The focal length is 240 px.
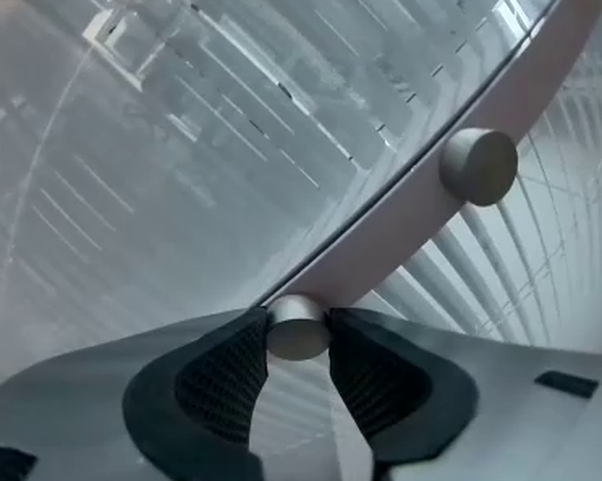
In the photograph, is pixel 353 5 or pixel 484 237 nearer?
pixel 353 5

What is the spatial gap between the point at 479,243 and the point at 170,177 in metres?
0.211

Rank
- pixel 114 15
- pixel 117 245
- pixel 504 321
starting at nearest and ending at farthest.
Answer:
pixel 114 15 < pixel 117 245 < pixel 504 321

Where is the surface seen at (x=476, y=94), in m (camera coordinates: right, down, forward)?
(0.087, -0.067, 0.090)

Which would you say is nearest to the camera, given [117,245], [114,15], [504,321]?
[114,15]

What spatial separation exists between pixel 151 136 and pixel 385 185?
11.9 centimetres

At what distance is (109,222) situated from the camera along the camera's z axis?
0.402 ft

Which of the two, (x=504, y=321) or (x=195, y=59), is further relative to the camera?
(x=504, y=321)

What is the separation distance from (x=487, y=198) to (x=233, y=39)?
136mm

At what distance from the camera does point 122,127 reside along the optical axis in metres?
0.101

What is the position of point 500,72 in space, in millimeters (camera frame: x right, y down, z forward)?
(100, -77, 82)

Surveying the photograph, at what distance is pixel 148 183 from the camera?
116 mm

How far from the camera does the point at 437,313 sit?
0.185 m

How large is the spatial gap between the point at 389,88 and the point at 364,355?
12.4 cm

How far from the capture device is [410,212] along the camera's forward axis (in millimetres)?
104

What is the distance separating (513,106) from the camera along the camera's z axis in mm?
87

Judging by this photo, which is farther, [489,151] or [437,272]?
[437,272]

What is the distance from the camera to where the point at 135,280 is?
143 millimetres

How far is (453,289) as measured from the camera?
6.94 inches

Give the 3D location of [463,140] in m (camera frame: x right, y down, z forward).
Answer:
(0.076, -0.043, 0.094)

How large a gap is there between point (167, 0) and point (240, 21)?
0.041 meters

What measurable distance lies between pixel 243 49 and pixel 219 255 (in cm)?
11.2

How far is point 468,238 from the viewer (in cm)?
15.8
